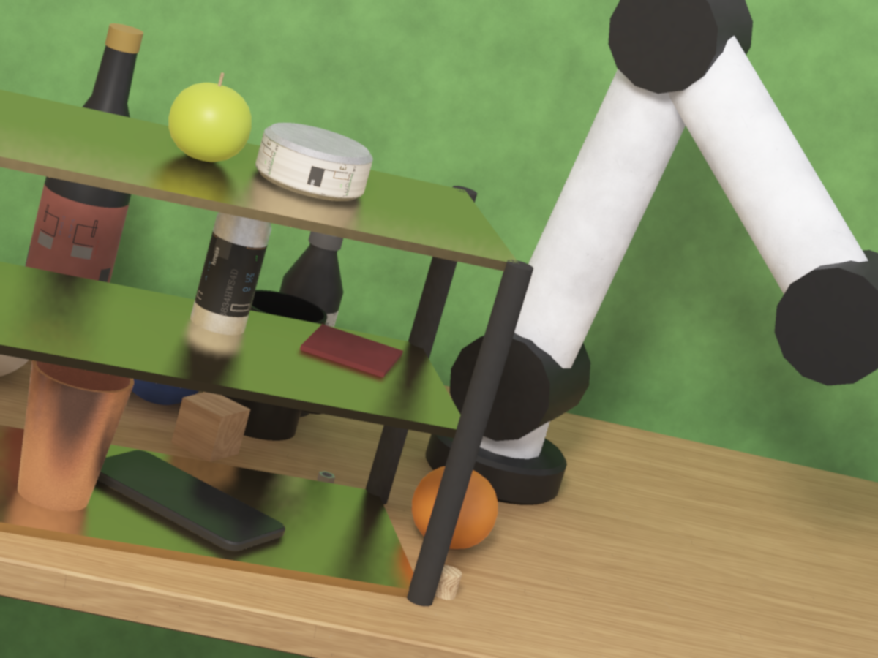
what is distance of point [255, 413] to the camera
Use feet. Reply in plain English.

I'd say 6.7 ft.

Give the depth of the bottle near [230, 274] relative to the camera. Use feet. Reply in plain English.

6.0 ft from the camera.

the phone near [188, 501] further than 10 ft from cam
Yes or no?

no

How far back from the lens is the cylinder near [448, 583] in feet? Reply in plain English.

Its depth is about 6.0 ft.

Give me the depth of the block near [210, 426]. Use feet. Reply in plain English.

About 6.4 ft from the camera.

From the camera, how far is point [460, 486] in feet? Reply in plain English.

Approximately 5.8 ft.

quick q: point [312, 320] under 16 ft from the cam? Yes or no?

yes

